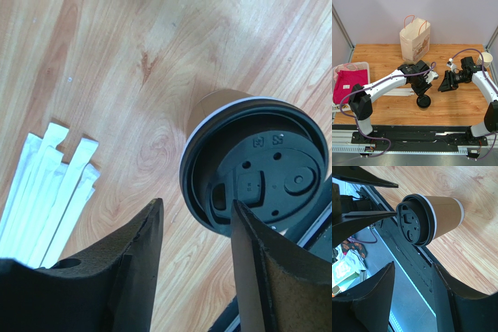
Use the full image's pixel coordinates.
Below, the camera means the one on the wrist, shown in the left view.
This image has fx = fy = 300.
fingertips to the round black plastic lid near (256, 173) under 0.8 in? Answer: No.
